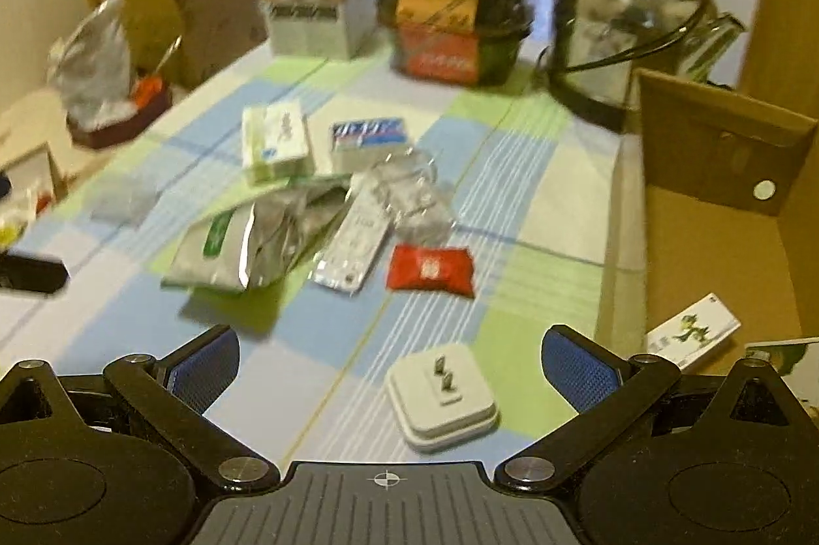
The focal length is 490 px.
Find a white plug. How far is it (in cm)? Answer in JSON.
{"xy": [443, 400], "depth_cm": 28.0}
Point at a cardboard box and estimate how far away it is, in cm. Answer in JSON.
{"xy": [737, 197], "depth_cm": 42.4}
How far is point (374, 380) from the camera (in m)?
0.328
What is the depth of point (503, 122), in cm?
56.6
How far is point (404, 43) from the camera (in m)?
0.612
